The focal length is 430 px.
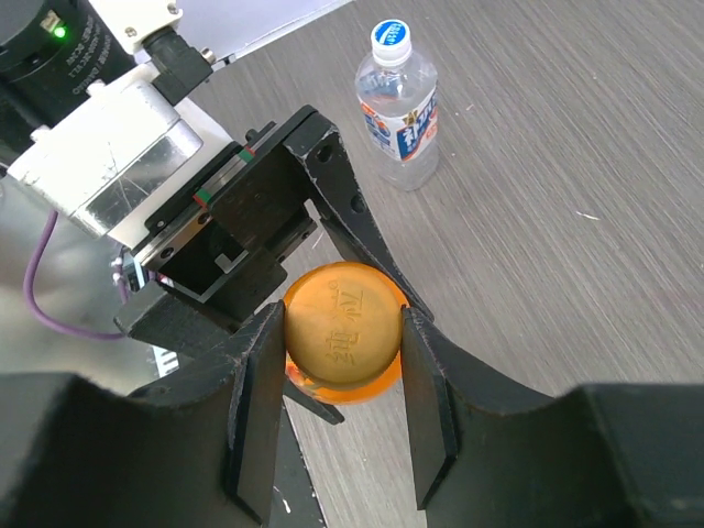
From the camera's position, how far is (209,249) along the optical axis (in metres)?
0.20

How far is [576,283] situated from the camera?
431 millimetres

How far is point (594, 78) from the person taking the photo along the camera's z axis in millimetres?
494

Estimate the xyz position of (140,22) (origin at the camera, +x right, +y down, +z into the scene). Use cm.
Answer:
(-5.9, -6.7, 11.8)

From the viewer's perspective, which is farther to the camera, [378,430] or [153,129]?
[378,430]

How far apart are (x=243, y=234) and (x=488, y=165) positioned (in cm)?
37.0

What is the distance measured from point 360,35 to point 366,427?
497mm

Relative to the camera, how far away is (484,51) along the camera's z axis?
535 mm

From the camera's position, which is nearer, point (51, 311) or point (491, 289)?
point (491, 289)

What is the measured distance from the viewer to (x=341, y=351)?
13.3 cm

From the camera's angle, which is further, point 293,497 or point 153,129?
point 293,497

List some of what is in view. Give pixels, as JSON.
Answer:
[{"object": "clear water bottle", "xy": [398, 106]}]

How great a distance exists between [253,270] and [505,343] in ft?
0.98

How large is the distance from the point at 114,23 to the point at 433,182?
41.1 centimetres

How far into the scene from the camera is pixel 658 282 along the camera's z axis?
0.42 meters

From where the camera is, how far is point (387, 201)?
499mm

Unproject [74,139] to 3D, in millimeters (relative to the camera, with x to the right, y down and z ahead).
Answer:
(-73, -32, 111)

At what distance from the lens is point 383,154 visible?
1.445 ft
